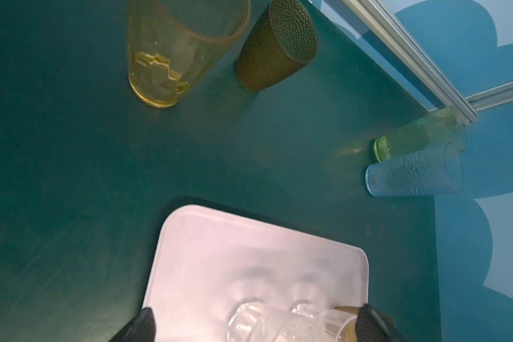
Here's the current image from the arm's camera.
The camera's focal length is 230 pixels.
Should the jaws be shifted right to match up with the pale blue crinkle-patterned tumbler at column 425, row 172? Answer in JSON. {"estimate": true}
Distance the end effector must still advance to draw level with the dotted brown tumbler at column 279, row 48? Give it in cm. Answer in JSON. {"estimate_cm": 22.0}
Self-check: in my camera frame, up or down to aim at the dotted brown tumbler at column 279, row 48? Answer in JSON. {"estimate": "up"}
Sideways distance, fingertips to the dotted brown tumbler at column 279, row 48? Give it in cm. Answer in JSON. Use signs: + is right. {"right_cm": 2.9}
